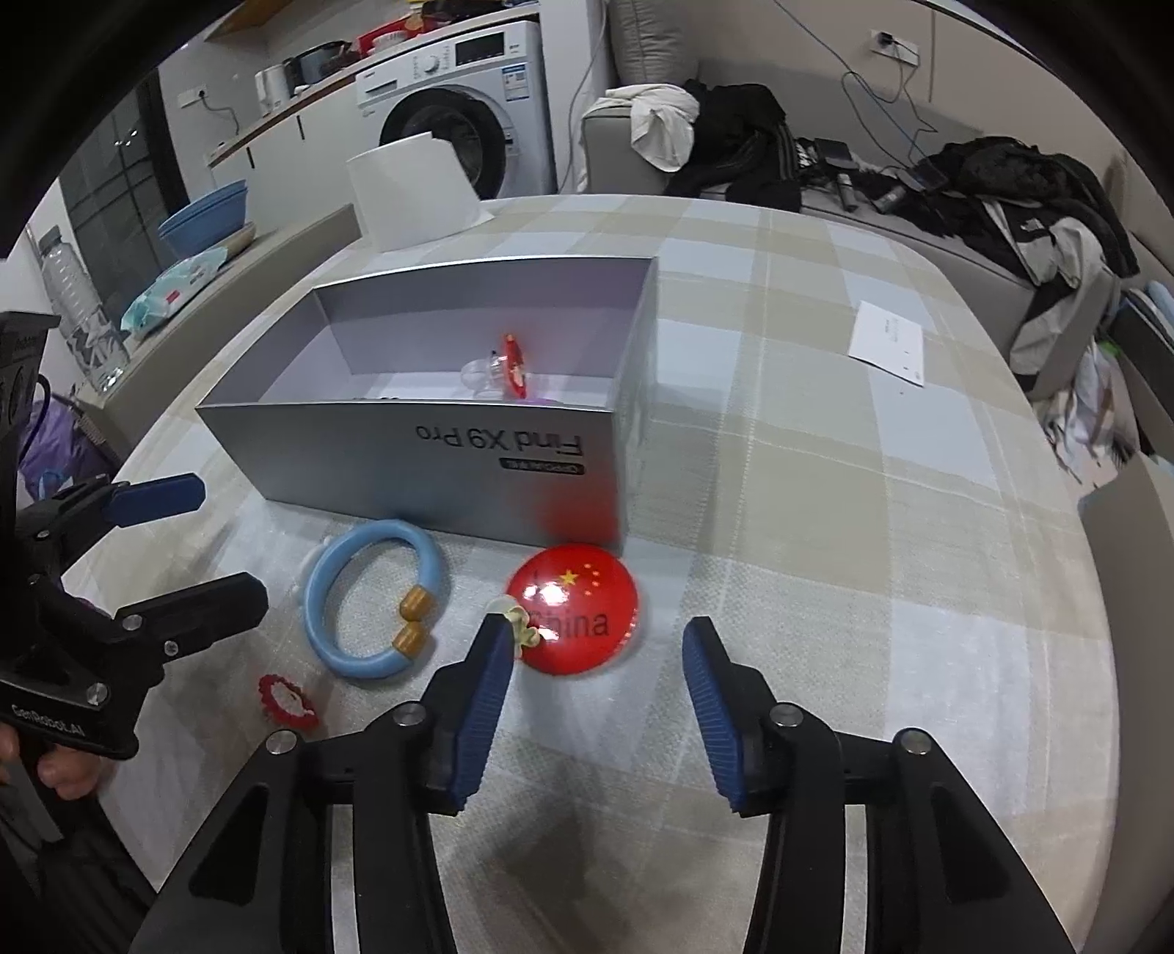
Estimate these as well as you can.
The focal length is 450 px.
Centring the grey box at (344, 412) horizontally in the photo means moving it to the right.
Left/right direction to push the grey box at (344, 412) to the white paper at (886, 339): right.
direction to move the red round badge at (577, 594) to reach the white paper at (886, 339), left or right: right
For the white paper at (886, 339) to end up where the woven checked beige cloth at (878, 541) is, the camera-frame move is 8 cm left, 12 cm down and 8 cm back.
